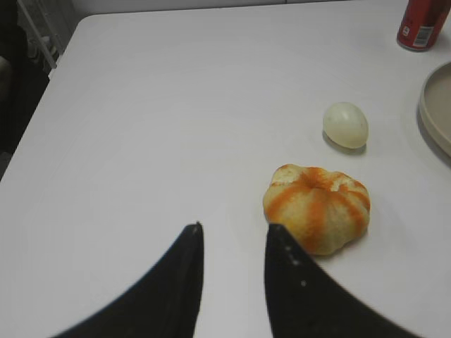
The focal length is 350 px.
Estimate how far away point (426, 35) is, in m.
0.479
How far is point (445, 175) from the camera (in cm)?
36.3
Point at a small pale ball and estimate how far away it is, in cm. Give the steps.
Pixel: (345, 124)
Edge pixels: (346, 102), (346, 149)
Span in pixels = 149 - 102 = 47 px
True span ≈ 5.1 cm
Depth = focal length · true span / span in pixels = 350 · 5.1 / 47 = 38.0 cm
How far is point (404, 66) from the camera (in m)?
0.481
